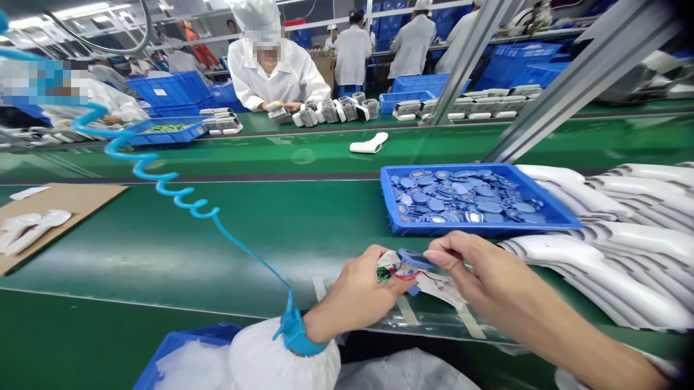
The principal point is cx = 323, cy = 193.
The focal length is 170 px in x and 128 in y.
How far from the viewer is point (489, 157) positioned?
359mm

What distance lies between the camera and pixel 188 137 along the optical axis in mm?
700

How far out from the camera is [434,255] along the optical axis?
0.622 ft

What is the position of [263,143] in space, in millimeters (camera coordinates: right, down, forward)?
(-449, -489, 1256)

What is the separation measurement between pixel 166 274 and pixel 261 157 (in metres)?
1.098

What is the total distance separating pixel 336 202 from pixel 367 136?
52.6 centimetres

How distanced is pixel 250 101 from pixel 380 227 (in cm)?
110.1

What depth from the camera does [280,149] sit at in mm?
1262

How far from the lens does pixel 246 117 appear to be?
1.095 m

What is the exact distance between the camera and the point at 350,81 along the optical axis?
2.614 meters

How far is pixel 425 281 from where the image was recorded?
0.228 meters

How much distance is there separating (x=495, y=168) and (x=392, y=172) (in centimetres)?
19.7

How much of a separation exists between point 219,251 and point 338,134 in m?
0.738

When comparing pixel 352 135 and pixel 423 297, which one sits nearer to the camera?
pixel 423 297

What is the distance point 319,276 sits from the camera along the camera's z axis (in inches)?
10.92

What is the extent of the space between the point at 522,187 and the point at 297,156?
1.158 meters

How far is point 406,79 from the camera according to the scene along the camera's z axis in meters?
1.733

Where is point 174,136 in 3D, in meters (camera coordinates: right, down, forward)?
(-0.602, -0.302, 0.679)

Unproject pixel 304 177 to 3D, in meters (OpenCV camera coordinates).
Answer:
(-0.055, -0.058, 0.472)
